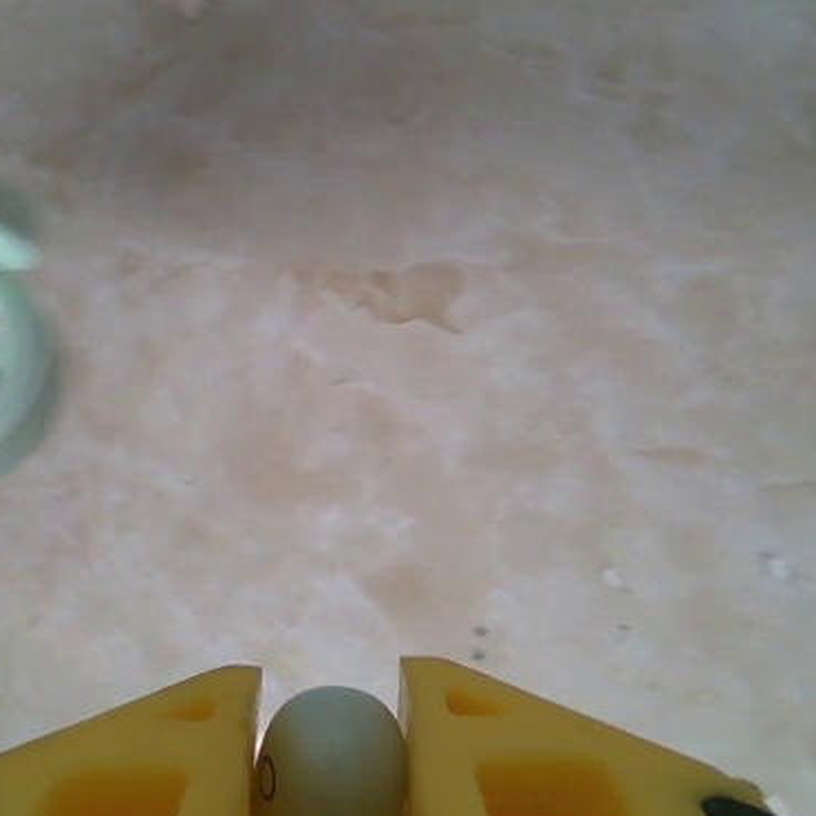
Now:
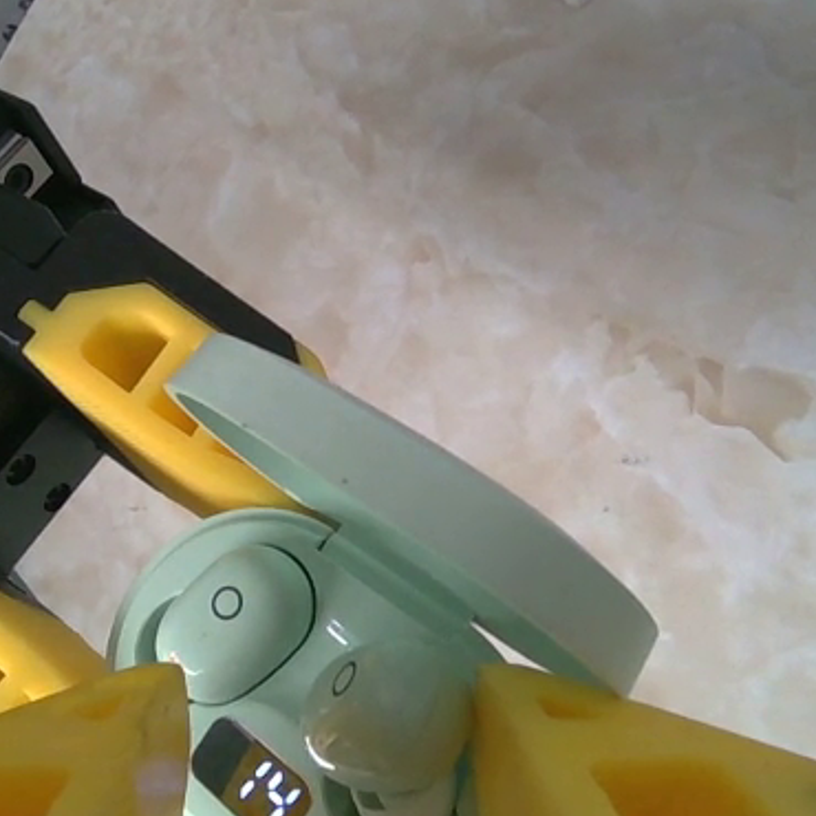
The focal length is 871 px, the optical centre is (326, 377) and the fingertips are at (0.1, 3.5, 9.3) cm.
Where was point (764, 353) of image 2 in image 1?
[417, 252]
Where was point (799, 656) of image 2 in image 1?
[515, 493]
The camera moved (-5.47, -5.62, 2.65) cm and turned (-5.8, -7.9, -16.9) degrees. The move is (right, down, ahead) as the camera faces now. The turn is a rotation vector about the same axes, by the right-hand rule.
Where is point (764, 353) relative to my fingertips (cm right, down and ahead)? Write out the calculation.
Match in image 1: (417, 252)
Lens distortion: small
Without the rotation = (417, 252) rotated by (5.8, 7.9, 16.9) degrees = (590, 209)
Disparity in x = 590 - 764 = -174 px
Pixels from centre = 590 - 326 = 264 px
Depth = (focal length · move right - pixels from centre · move ahead) / disparity = (871 · (-5.47) - 264 · 2.65) / (-174) = (-4764.37 - 699.6) / (-174) = -5463.97 / (-174) = 31.4 cm
Right of the camera = (x - centre x) · depth / focal length = (764 - 326) · 31.4 / 871 = 15.8 cm
Down from the camera = (y - centre y) · depth / focal length = (353 - 377) · 31.4 / 871 = -0.9 cm
Offset = (right, down, depth) - fingertips = (15.8, -0.9, 31.4) - (0.1, 3.5, 9.3) = (15.7, -4.4, 22.1) cm
Between the fingers? no
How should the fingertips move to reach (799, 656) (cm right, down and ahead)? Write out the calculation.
Match in image 1: (515, 493)
Lens distortion: small
Without the rotation = (515, 493) rotated by (5.8, 7.9, 16.9) degrees = (610, 477)
Disparity in x = 610 - 799 = -189 px
Pixels from centre = 610 - 326 = 284 px
Depth = (focal length · move right - pixels from centre · move ahead) / disparity = (871 · (-5.47) - 284 · 2.65) / (-189) = (-4764.37 - 752.6) / (-189) = -5516.97 / (-189) = 29.2 cm
Right of the camera ≈ 16.0 cm
Down from the camera ≈ 9.5 cm
Offset = (right, down, depth) - fingertips = (16.0, 9.5, 29.2) - (0.1, 3.5, 9.3) = (15.9, 6.0, 19.9) cm
Between the fingers? no
